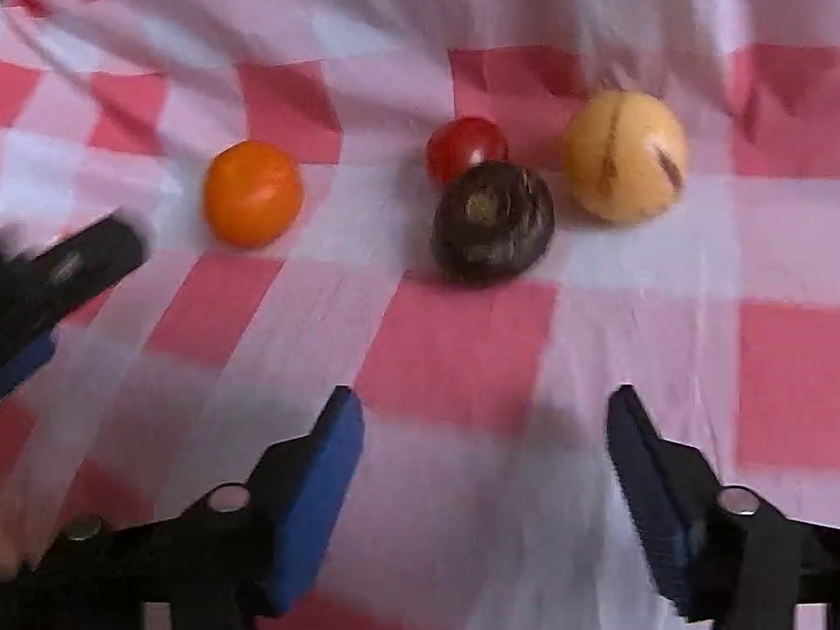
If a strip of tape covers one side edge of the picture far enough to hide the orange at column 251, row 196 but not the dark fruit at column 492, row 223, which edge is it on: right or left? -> left
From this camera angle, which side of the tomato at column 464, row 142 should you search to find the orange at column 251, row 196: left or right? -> left
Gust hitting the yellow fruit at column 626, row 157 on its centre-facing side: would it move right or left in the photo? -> right
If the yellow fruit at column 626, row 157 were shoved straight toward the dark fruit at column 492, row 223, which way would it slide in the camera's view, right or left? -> left
